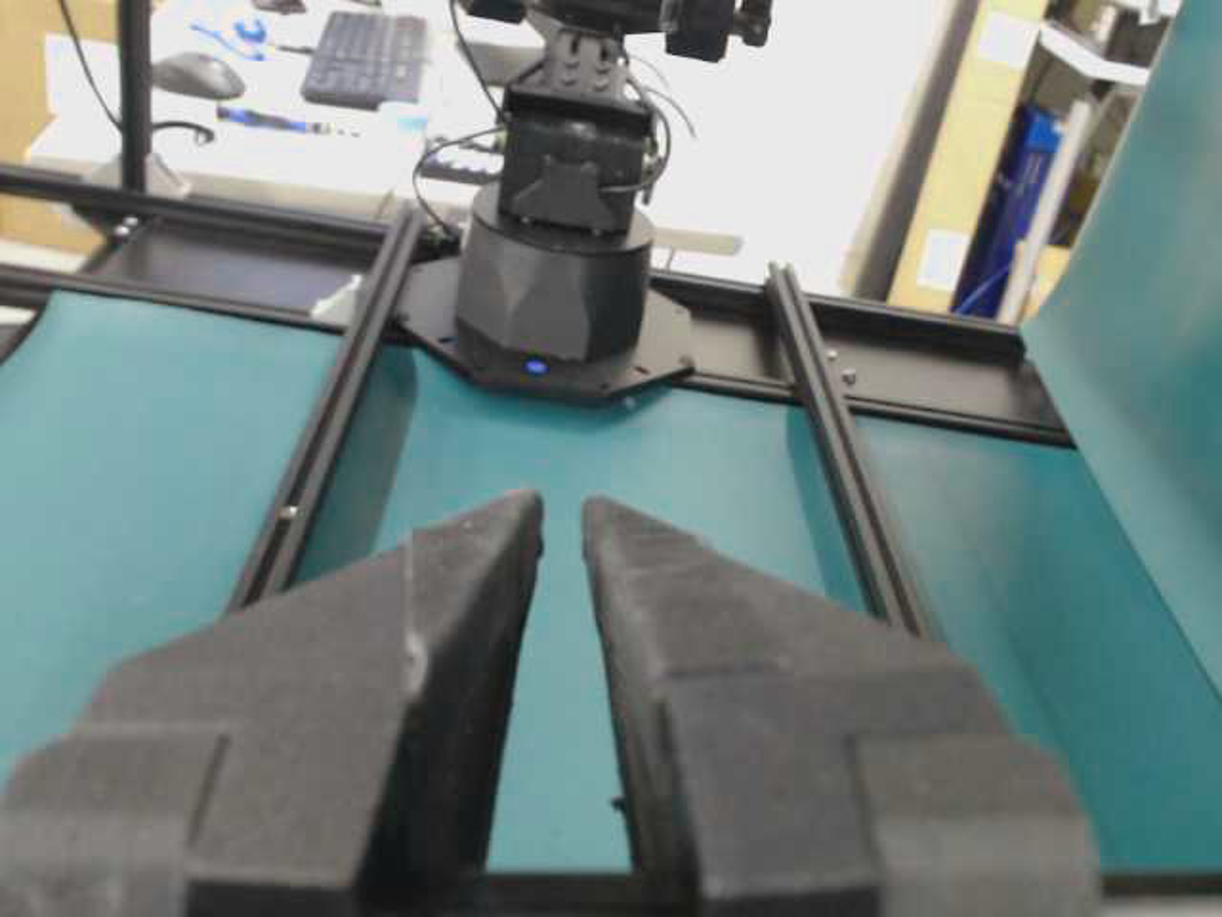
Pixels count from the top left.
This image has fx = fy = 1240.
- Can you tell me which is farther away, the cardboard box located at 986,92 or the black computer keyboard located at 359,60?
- the cardboard box
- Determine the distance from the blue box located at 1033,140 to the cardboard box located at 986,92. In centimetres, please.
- approx. 27.4 centimeters
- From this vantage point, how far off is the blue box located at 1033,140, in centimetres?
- approx. 249.5 centimeters
